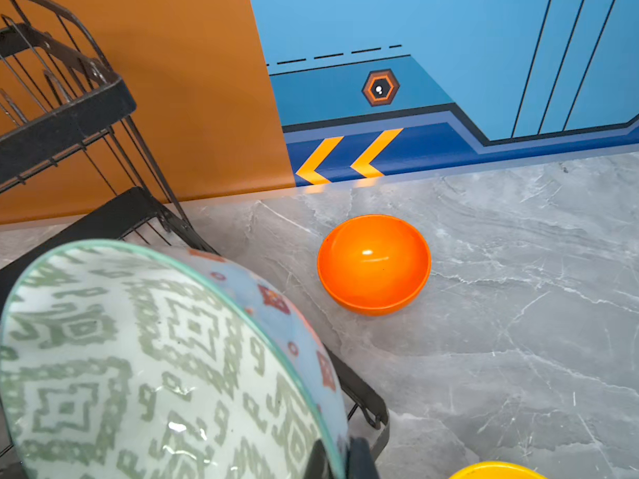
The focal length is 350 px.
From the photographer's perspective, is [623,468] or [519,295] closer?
[623,468]

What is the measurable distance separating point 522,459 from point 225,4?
49.3cm

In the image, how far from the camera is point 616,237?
38.2cm

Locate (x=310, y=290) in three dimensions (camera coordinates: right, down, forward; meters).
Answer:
(-0.009, 0.056, 0.403)

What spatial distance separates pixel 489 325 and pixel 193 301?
307mm

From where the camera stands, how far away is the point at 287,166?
53.1 centimetres

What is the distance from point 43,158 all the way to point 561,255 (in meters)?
0.462

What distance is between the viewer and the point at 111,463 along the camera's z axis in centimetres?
13.2

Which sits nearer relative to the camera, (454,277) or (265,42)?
(454,277)

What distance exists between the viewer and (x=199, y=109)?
1.539 feet

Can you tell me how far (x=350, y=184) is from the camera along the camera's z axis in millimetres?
515

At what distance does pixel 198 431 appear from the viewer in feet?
0.464

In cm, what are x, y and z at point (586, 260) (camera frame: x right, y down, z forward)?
(29.7, 2.2, 36.9)

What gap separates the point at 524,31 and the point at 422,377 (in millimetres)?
384

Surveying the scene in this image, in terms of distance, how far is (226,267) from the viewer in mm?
89

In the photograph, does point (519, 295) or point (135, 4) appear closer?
point (519, 295)

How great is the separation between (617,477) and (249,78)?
51.2cm

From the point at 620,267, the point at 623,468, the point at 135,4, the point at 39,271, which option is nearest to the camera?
the point at 39,271

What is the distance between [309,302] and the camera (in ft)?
1.291

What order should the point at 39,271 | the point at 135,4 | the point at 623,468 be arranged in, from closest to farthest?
1. the point at 39,271
2. the point at 623,468
3. the point at 135,4

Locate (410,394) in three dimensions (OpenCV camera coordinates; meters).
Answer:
(0.084, 0.134, 0.313)

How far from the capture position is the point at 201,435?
5.54 inches

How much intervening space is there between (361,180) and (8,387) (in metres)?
0.454
